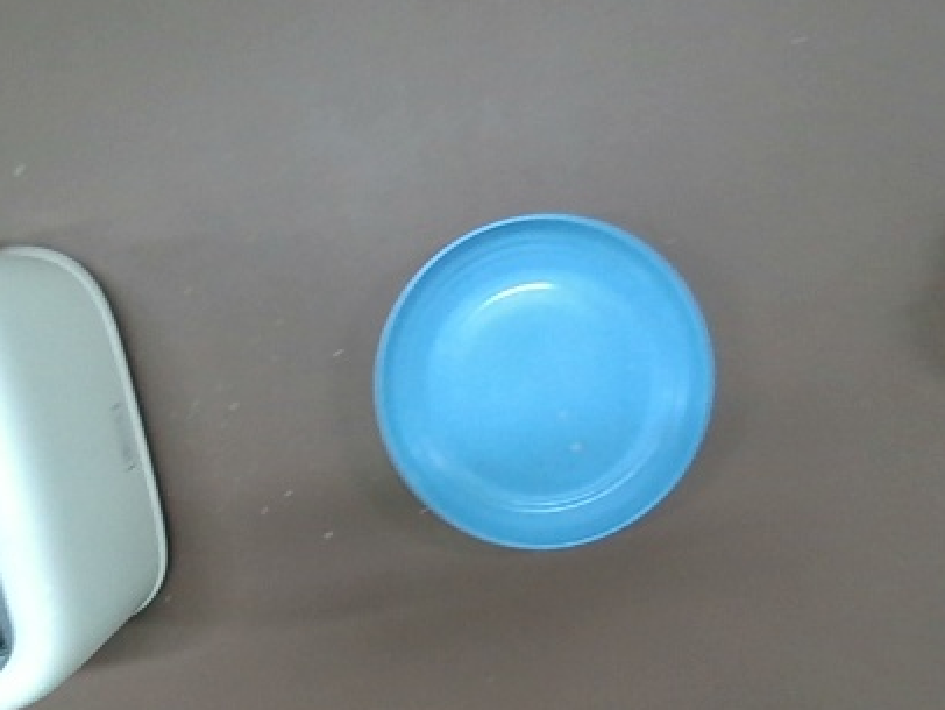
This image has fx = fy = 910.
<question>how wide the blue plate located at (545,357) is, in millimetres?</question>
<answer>Best guess: 201 millimetres.</answer>
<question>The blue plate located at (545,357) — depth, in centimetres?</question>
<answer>54.8 centimetres.</answer>
